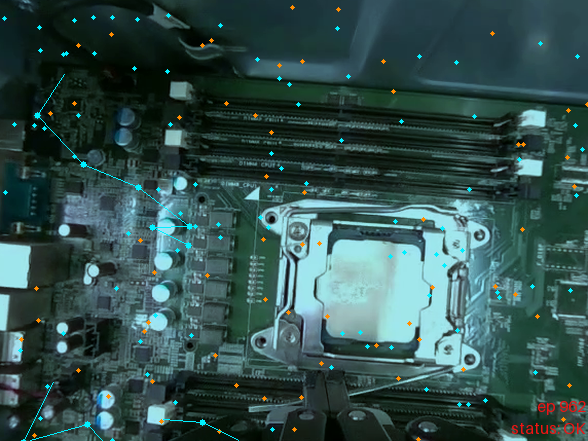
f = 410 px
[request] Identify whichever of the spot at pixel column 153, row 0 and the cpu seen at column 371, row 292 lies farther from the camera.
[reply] cpu seen at column 371, row 292
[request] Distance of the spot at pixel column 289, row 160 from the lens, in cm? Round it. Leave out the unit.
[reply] 18
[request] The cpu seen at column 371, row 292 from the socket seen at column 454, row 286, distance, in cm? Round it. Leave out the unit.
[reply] 4
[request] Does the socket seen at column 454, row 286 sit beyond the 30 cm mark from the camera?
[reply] No
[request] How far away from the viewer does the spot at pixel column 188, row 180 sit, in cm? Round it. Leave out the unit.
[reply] 18
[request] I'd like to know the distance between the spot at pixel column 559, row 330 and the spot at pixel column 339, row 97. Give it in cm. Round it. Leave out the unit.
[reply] 15
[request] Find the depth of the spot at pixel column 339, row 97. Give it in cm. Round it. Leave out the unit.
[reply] 19
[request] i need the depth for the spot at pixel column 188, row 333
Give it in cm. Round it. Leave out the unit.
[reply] 18
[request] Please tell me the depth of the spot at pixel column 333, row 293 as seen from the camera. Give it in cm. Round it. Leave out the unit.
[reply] 18
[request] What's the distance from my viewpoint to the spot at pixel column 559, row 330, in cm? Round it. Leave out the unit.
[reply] 18
